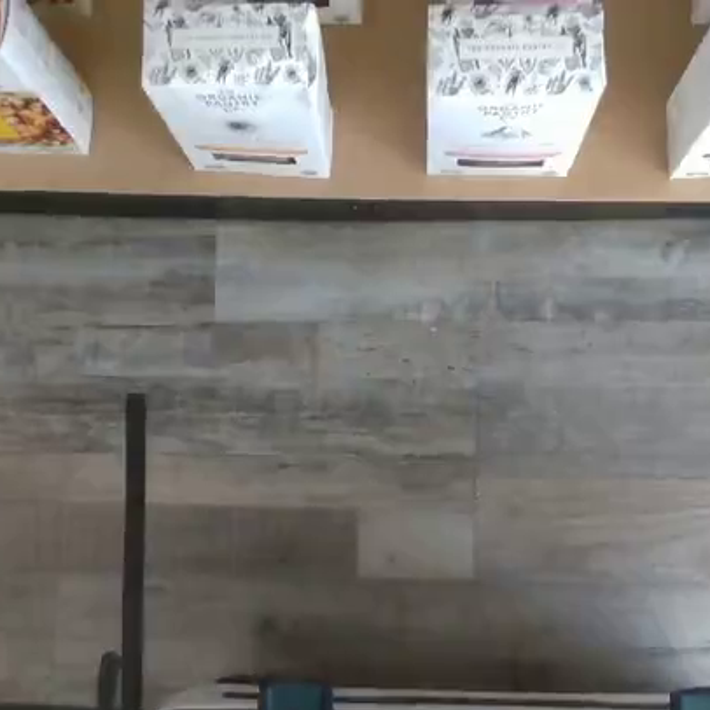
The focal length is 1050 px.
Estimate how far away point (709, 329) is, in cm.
95.6
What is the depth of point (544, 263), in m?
0.971
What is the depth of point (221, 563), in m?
0.967
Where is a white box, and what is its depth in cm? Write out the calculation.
Location: (516, 70)
Endpoints: (427, 89), (604, 89)
Size in pixels = 604 - 427 = 177 px
Real size ≈ 12.1 cm
Distance from the camera = focal length × real size / size in pixels = 1050 × 12.1 / 177 = 71.8 cm
